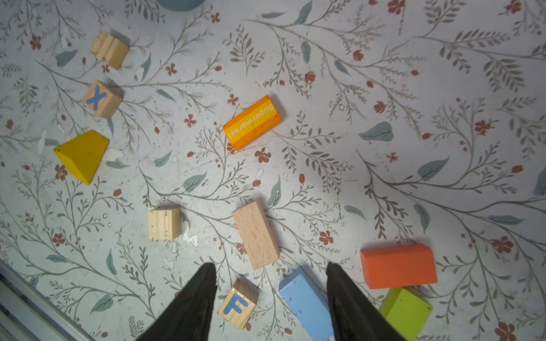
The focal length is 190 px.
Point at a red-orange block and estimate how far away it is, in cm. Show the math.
Location: (395, 266)
Edges: (363, 270), (434, 262)
Apparent size = sqrt((434 - 363)^2 + (270 - 262)^2) = 71 px
Actual size: about 6.3 cm
Depth = focal length * actual size / apparent size = 190 * 6.3 / 71 = 16.9 cm
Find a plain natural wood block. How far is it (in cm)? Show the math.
Location: (249, 217)
Edges: (242, 240), (270, 229)
Apparent size = sqrt((270 - 242)^2 + (240 - 229)^2) = 30 px
Actual size: about 3.1 cm
Depth = focal length * actual size / apparent size = 190 * 3.1 / 30 = 19.6 cm
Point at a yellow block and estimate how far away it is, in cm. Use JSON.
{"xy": [80, 153], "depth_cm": 21.2}
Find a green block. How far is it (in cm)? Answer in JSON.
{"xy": [404, 309], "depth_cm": 17.6}
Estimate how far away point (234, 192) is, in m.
0.214
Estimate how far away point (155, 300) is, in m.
0.220
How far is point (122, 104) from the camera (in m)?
0.232
